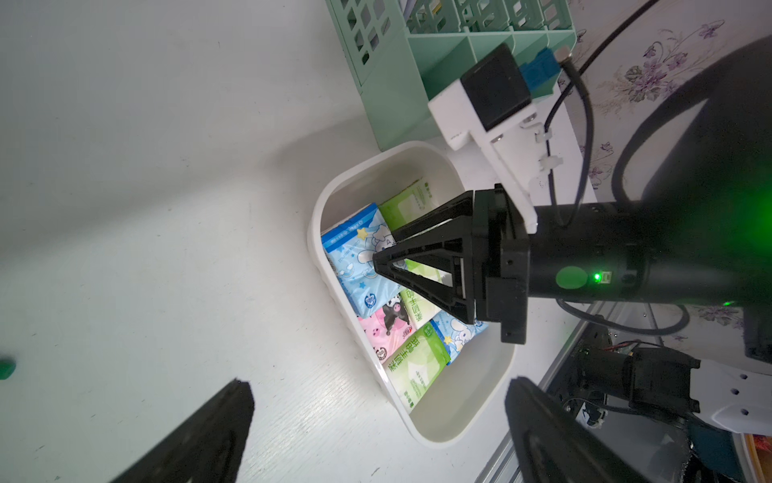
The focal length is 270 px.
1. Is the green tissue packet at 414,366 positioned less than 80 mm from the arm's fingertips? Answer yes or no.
no
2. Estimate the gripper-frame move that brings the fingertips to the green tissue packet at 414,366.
right: 32 mm; down: 135 mm; forward: 120 mm
